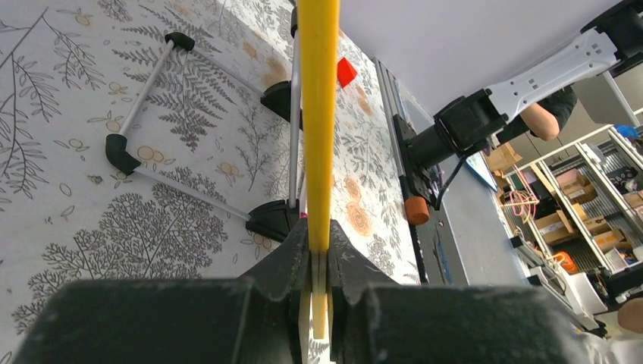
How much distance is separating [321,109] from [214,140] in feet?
0.701

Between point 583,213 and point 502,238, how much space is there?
3537mm

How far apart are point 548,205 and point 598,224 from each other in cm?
48.8

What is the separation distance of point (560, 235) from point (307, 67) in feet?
14.093

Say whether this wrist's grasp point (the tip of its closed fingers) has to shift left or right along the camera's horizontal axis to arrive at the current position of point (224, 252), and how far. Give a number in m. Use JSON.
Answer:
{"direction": "left", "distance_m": 0.063}

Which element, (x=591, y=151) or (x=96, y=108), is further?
(x=591, y=151)

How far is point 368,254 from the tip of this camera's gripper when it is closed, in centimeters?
20.3

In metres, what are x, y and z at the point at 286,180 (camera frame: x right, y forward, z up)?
(-0.034, 0.302, 0.004)

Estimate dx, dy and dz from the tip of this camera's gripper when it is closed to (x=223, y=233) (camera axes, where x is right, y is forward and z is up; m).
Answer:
(-0.066, 0.074, -0.014)

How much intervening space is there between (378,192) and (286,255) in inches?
13.52

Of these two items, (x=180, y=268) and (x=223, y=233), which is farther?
(x=223, y=233)

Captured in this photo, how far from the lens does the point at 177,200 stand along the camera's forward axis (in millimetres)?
210

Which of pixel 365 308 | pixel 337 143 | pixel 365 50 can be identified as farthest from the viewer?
pixel 365 50

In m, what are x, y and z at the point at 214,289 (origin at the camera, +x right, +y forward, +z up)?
(-0.011, 0.034, -0.011)

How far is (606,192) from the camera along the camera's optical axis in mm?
3403

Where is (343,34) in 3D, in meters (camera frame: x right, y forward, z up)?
(0.042, 0.685, 0.319)

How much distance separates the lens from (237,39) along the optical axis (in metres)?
0.364

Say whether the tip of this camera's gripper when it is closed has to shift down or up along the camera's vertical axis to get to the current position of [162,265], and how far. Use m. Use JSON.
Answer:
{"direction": "down", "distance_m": 0.026}

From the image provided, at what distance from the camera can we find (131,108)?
8.61 inches

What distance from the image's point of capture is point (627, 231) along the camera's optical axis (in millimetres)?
3164

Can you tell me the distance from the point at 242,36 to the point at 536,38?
0.722 meters

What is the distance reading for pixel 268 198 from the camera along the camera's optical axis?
0.273 metres

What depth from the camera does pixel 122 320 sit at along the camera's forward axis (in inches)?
1.23

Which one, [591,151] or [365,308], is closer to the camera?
[365,308]

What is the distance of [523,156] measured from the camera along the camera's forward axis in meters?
3.923

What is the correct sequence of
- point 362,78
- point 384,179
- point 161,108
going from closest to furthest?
point 161,108, point 384,179, point 362,78

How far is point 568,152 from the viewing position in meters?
3.774
